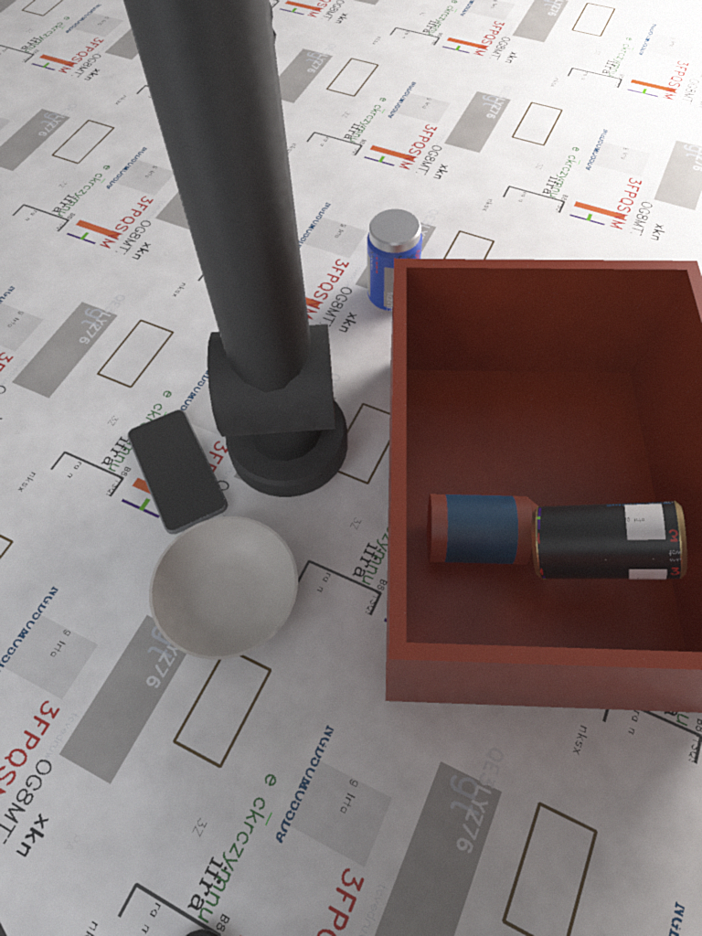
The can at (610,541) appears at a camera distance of 22 in.
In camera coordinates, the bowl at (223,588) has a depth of 27 in.
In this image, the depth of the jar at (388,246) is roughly 30 in.
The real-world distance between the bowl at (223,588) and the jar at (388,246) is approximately 17 in.
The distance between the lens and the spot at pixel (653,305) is 28 in.
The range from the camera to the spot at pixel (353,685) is 25 in.
